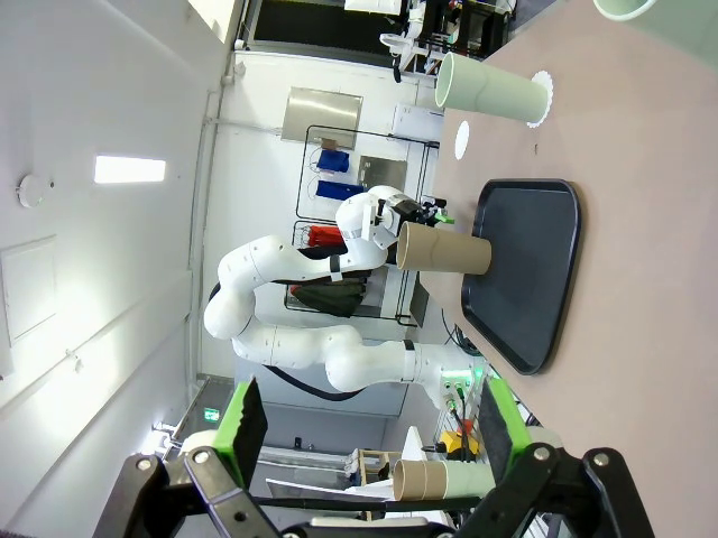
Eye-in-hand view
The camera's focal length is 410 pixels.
[request] Judge whether the table at [640, 224] lies more than 2 feet away from the camera.
[reply] No.
[request] How far off is the tan cup at [443, 251] from whoever took this picture (feet)? Just the number.
[reply] 2.2
[request] How far back from the lens is the spot at [137, 98] (feet)? Just the number.
[reply] 8.5
[request] Estimate depth: the tray at [534, 270]. Give it in feet. Just the number.
[reply] 1.8
[request] Need to know the nearer one: the spot at [337, 114] or the spot at [247, 513].
[reply] spot at [247, 513]
[request] is the spot at [108, 424] closer than 4.6 feet to the camera
[reply] No.
[request] Compute the depth of the spot at [152, 257] in camera coordinates. Give it in feet. Just the number.
[reply] 11.0
